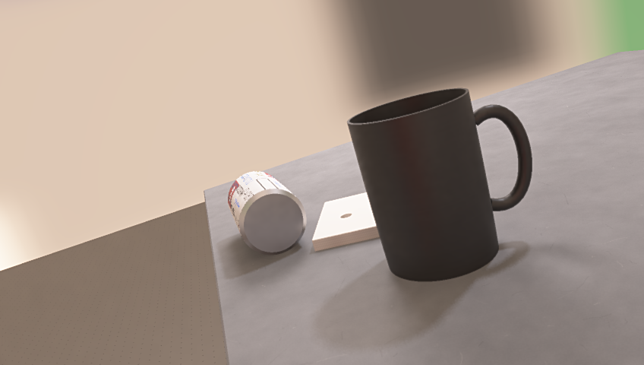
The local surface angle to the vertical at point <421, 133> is 0°.
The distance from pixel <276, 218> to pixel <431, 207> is 18.8 centimeters.
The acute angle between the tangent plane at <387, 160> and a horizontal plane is 90°.
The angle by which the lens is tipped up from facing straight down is 76°.
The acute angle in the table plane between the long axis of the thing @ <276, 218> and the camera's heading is 12°.
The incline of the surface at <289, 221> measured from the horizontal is 90°.
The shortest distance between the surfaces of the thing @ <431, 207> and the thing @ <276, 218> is 10.3 centimeters.
